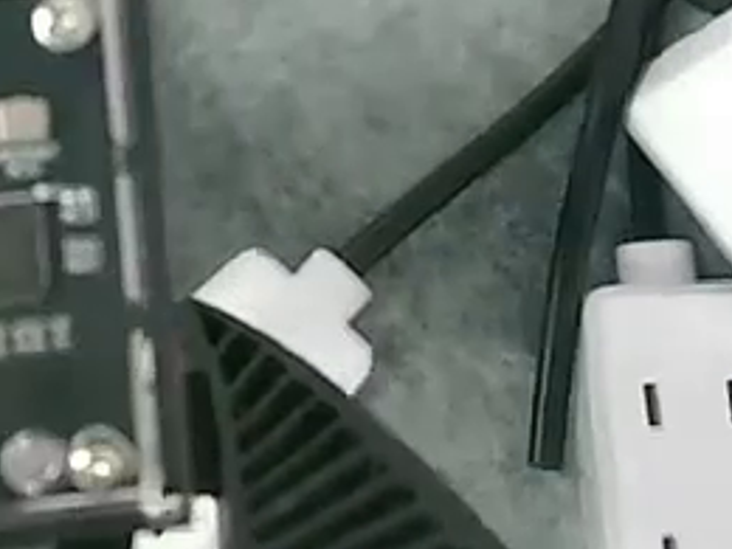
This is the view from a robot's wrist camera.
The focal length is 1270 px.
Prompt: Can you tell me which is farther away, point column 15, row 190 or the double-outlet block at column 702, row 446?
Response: the double-outlet block at column 702, row 446

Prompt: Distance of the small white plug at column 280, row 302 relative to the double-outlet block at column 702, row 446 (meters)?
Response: 0.064 m

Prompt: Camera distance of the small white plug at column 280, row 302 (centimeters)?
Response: 19.9 cm

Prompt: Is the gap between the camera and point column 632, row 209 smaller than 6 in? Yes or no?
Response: no

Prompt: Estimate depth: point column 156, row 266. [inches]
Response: 4.1 in

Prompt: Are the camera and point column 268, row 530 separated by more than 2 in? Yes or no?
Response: yes

